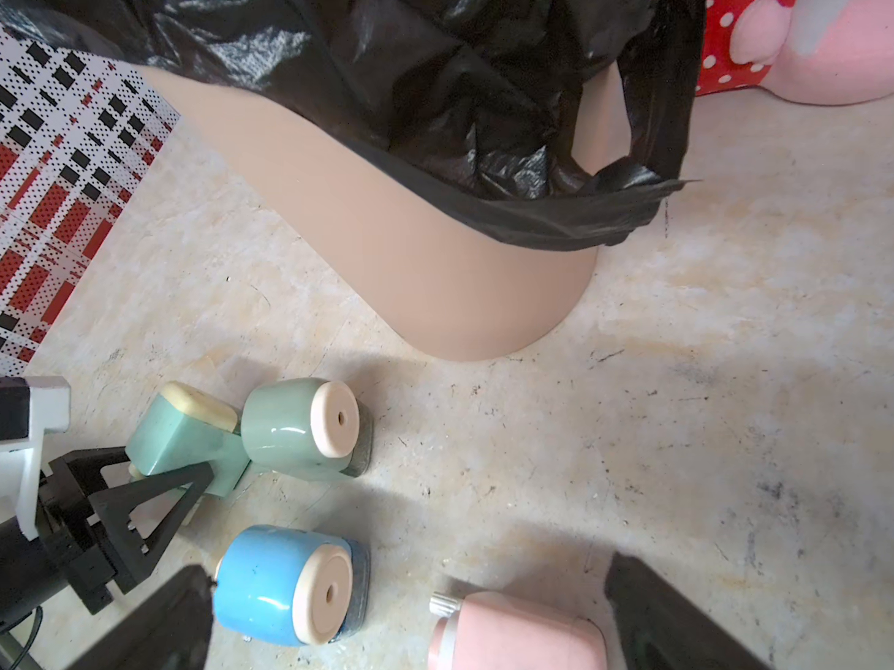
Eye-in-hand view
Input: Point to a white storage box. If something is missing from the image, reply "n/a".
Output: n/a
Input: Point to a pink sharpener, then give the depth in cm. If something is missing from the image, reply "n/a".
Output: 519,662, 18.0 cm
